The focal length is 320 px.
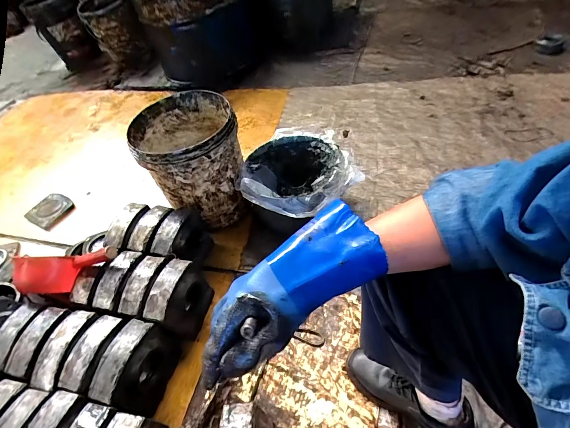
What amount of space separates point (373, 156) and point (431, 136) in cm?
20.1

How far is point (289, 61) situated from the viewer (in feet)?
4.648

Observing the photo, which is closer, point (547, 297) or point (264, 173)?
point (547, 297)

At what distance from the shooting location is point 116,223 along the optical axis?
870mm

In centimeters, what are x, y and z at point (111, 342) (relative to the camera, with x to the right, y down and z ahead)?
(-36.6, 27.1, 66.9)

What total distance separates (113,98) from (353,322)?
153.3 cm

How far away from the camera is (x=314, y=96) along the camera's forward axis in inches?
49.18

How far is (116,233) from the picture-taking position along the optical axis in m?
0.850

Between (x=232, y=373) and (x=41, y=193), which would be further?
(x=41, y=193)

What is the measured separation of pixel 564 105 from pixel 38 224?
1.797m

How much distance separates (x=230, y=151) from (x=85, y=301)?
1.686 ft

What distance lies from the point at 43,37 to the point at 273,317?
2.372 m

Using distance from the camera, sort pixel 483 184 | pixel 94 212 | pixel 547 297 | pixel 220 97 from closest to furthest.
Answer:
pixel 547 297 < pixel 483 184 < pixel 220 97 < pixel 94 212

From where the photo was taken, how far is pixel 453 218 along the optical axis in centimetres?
33.8

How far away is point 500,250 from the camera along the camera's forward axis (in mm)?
314

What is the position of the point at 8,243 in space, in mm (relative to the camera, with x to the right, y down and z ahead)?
(-948, 101, 1086)

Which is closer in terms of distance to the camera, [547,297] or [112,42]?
[547,297]

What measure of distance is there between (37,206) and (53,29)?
123.4 cm

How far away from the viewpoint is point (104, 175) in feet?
4.107

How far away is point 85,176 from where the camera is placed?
126.3cm

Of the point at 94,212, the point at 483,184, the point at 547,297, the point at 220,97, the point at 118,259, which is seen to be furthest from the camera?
the point at 94,212

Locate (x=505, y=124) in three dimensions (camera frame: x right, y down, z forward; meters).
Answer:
(0.705, -0.286, 1.012)

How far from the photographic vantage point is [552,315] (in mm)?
234
